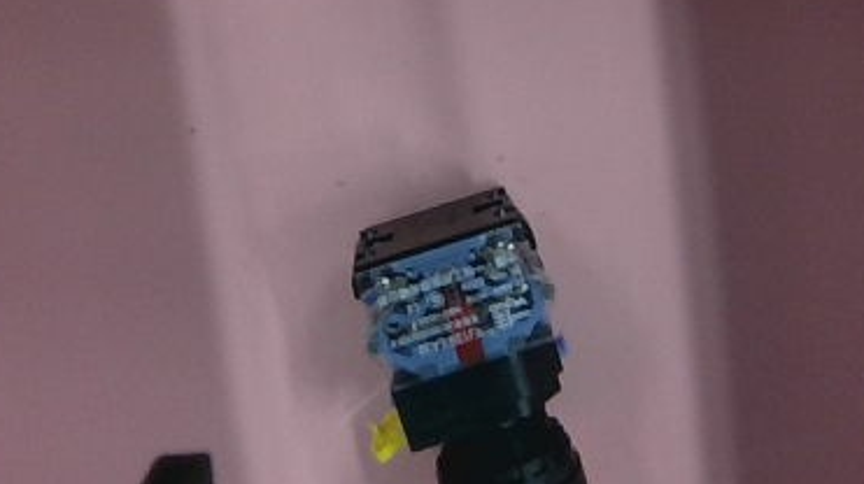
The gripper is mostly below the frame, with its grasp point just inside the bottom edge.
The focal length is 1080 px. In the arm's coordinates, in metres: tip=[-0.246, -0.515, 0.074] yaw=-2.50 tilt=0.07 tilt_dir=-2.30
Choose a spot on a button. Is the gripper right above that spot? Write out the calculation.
Button: at (476, 417)
Spot straight below the gripper: (506, 368)
Offset right in the image ~ -0.006 m
Offset up in the image ~ -0.009 m
Image right, in the arm's axes = (cos(yaw), sin(yaw)) = (cos(-2.50), sin(-2.50)) = (-0.801, -0.598)
Image up, in the arm's axes = (-sin(yaw), cos(yaw)) = (0.598, -0.801)
Move = offset right * image right + offset up * image up = -0.006 * (-0.801, -0.598) + (-0.009) * (0.598, -0.801) = (-0.001, 0.011) m
Goal = tip + move = (-0.246, -0.515) + (-0.001, 0.011) = (-0.247, -0.504) m
Distance to move = sqrt((-0.001)**2 + 0.011**2) = 0.011 m
Lined up (within 0.02 m)? 0.011 < 0.02, so yes
